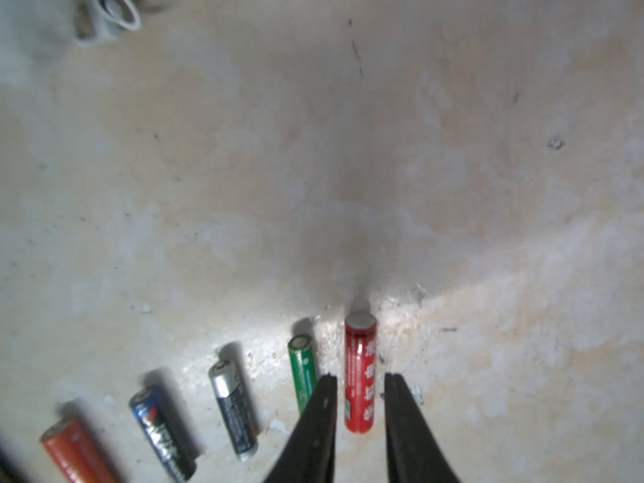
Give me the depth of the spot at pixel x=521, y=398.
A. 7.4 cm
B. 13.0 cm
B
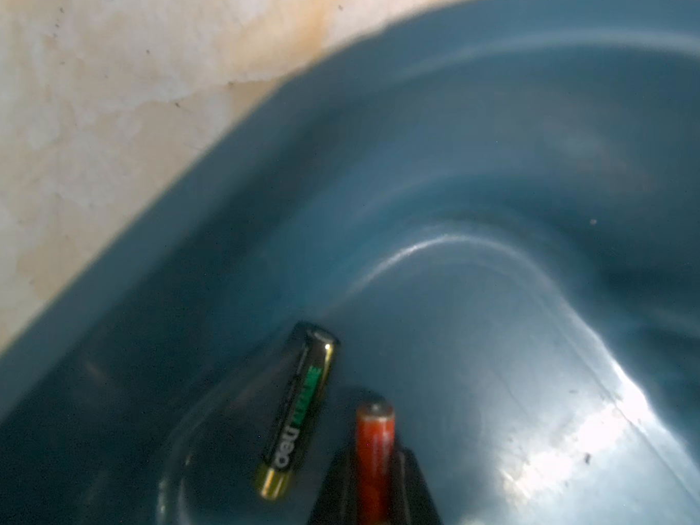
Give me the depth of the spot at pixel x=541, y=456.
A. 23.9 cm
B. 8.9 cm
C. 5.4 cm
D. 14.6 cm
B
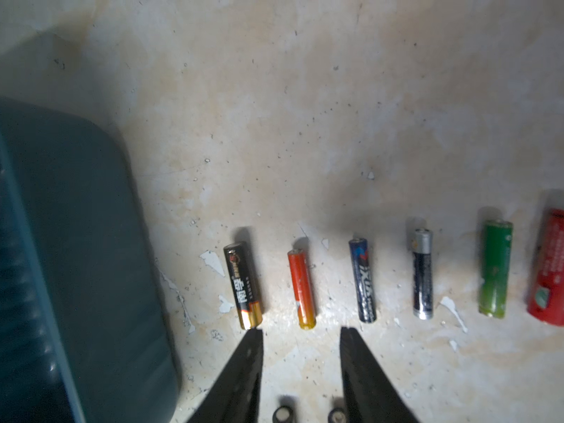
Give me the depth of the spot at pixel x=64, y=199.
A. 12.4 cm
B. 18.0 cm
A
